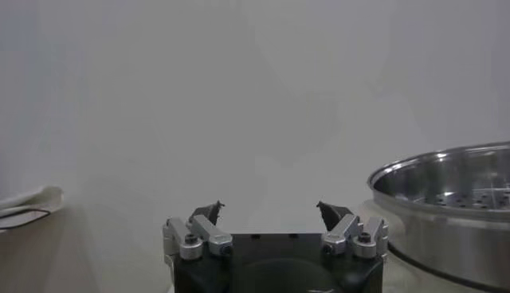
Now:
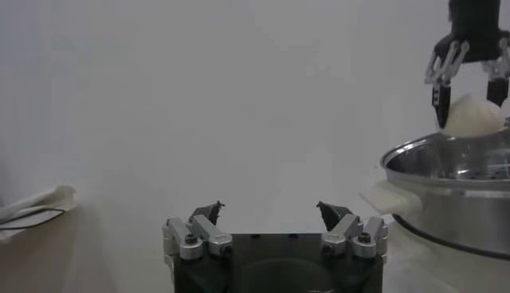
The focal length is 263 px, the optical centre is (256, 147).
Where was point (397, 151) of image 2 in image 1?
[385, 170]
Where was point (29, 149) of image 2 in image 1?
[18, 147]
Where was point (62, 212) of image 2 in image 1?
[47, 213]
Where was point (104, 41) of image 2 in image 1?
[101, 42]
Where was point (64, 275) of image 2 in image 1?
[46, 277]
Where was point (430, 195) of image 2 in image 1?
[414, 220]
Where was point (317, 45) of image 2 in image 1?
[314, 58]
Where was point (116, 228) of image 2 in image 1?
[103, 231]
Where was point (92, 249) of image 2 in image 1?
[76, 251]
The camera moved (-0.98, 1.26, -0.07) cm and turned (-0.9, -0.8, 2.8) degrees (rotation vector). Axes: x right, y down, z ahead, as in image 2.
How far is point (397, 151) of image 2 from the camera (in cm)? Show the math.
Match in image 1: (385, 170)
Lens distortion: small
With the camera's turn undone = (385, 170) rotated by (0.9, 0.8, -2.8) degrees = (390, 160)
Parallax in y = 160 - 151 = 9 px, too small to triangulate
Estimated depth ≈ 39.2 cm
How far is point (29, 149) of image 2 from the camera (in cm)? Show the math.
Match in image 1: (18, 147)
Lens distortion: small
With the camera's turn undone = (18, 147) rotated by (0.9, 0.8, -2.8) degrees = (25, 154)
Parallax in y = 154 - 149 = 5 px, too small to triangulate
Estimated depth ≈ 60.8 cm
